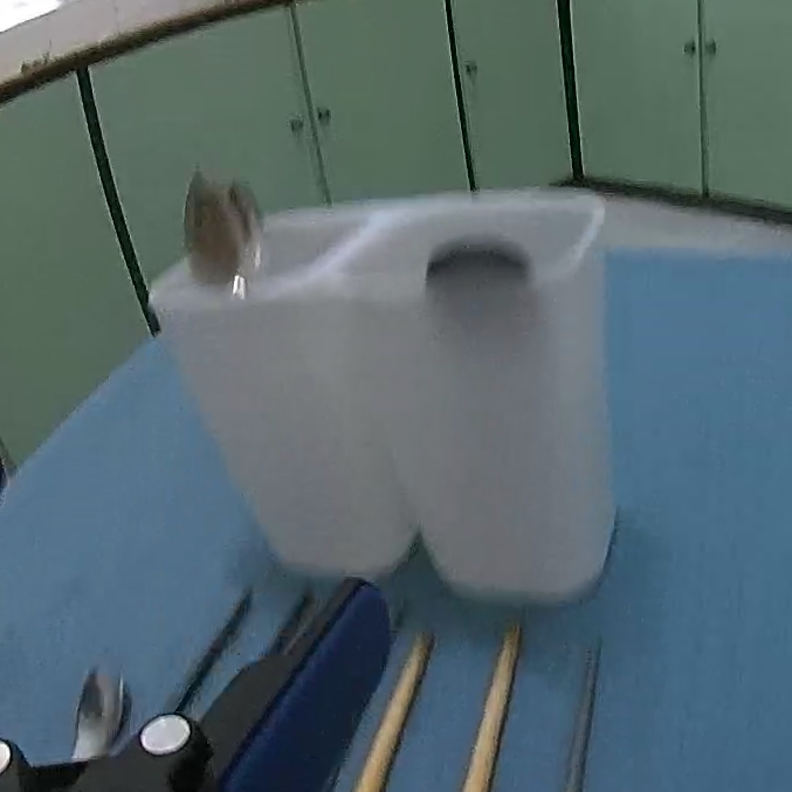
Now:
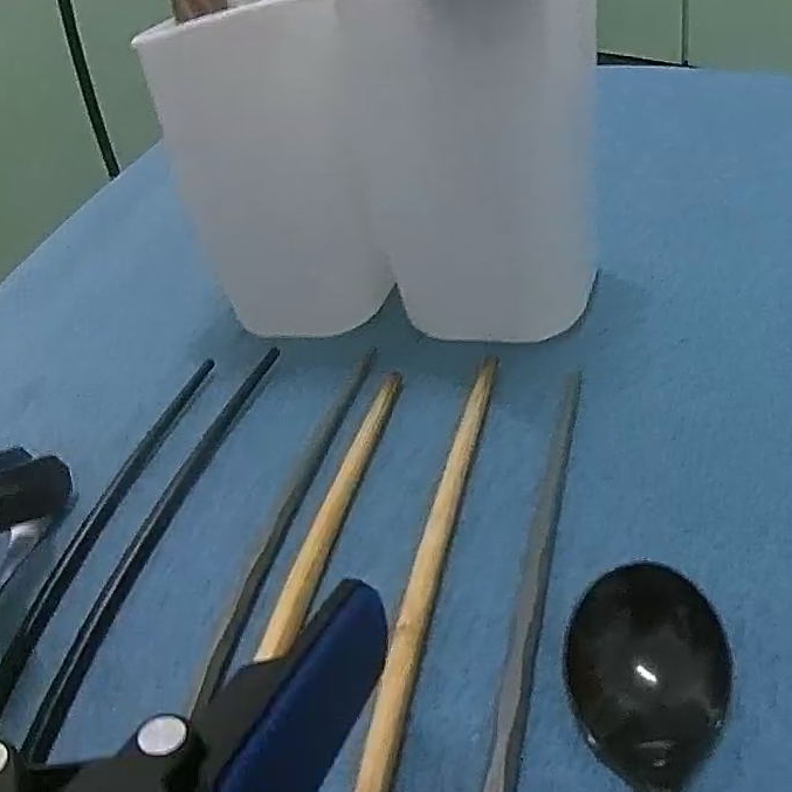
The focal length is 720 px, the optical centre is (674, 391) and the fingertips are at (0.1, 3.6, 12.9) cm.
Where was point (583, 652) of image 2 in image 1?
out of view
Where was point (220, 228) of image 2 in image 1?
[253, 479]
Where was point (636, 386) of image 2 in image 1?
[654, 649]
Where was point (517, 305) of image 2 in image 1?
[540, 570]
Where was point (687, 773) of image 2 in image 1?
out of view
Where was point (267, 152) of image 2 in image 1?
[294, 425]
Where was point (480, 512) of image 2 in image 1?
[511, 778]
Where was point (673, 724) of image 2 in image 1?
out of view
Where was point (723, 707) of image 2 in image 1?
out of view
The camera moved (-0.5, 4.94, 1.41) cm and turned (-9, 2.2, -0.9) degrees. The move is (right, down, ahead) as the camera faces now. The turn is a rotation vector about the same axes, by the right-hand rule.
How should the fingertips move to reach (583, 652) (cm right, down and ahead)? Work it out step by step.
Match in image 1: out of view, so can't triangulate
Estimated depth ≈ 13.6 cm
Right of the camera ≈ -1.8 cm
Down from the camera ≈ 5.2 cm
From the fingertips = (right, down, depth) - fingertips = (-1.8, 5.2, 13.6) - (0.1, 3.6, 12.9) = (-1.9, 1.6, 0.7) cm
Between the fingers? maybe
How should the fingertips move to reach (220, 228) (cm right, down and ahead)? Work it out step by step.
Match in image 1: (253, 479)
Lens distortion: too large to triangulate
Estimated depth ≈ 20.6 cm
Right of the camera ≈ -15.5 cm
Down from the camera ≈ -5.6 cm
From the fingertips = (right, down, depth) - fingertips = (-15.5, -5.6, 20.6) - (0.1, 3.6, 12.9) = (-15.6, -9.2, 7.7) cm
Between the fingers? no
